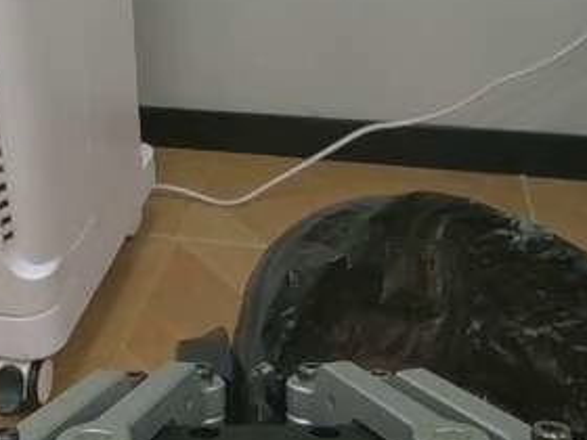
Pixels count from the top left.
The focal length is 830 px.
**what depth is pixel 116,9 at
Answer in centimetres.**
About 73.3 cm.

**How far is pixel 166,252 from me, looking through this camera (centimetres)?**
About 91.4 cm.

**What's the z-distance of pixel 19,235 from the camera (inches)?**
About 24.0 in.

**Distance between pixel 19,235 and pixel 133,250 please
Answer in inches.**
About 12.0 in.

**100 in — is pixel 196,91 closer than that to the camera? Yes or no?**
Yes.

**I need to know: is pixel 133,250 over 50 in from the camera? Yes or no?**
No.

